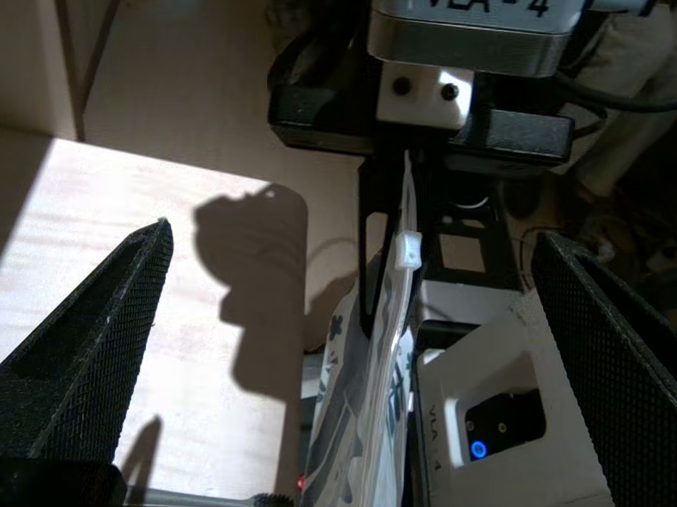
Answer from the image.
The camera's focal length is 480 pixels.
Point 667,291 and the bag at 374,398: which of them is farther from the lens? point 667,291
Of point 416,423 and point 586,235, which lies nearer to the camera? point 416,423
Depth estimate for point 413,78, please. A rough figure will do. approximately 16 cm
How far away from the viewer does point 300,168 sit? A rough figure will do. approximately 149 cm
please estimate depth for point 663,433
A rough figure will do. approximately 8 cm
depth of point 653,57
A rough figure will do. approximately 131 cm
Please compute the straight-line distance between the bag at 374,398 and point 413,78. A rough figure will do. approximately 11 cm
